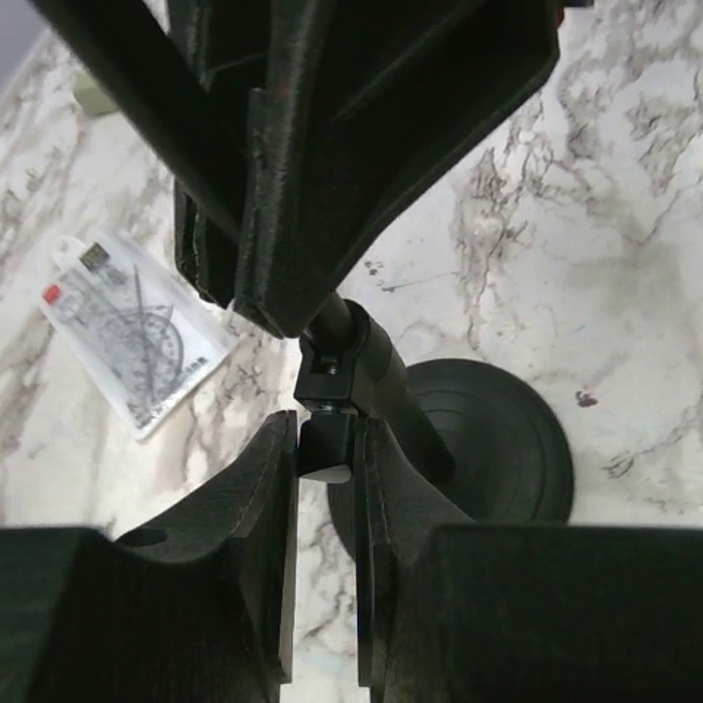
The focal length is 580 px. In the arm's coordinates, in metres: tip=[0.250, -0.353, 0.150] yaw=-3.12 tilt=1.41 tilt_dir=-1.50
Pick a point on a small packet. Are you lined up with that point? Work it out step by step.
Small packet: at (138, 330)
Spot straight below the gripper: (330, 431)
Gap right in the image: about -0.181 m
Gap up in the image: about 0.143 m
Image right, in the arm's axes = (cos(yaw), sin(yaw)) = (cos(-3.12), sin(-3.12)) = (-1.000, -0.022)
Image up, in the arm's axes = (-sin(yaw), cos(yaw)) = (0.022, -1.000)
Move = gap right * image right + gap up * image up = -0.181 * (-1.000, -0.022) + 0.143 * (0.022, -1.000) = (0.184, -0.139) m
Target = tip + move = (0.250, -0.353) + (0.184, -0.139) = (0.434, -0.492) m
Distance to move = sqrt(0.184^2 + (-0.139)^2) = 0.231 m
Lined up (within 0.02 m)? 0.231 >= 0.02, so no
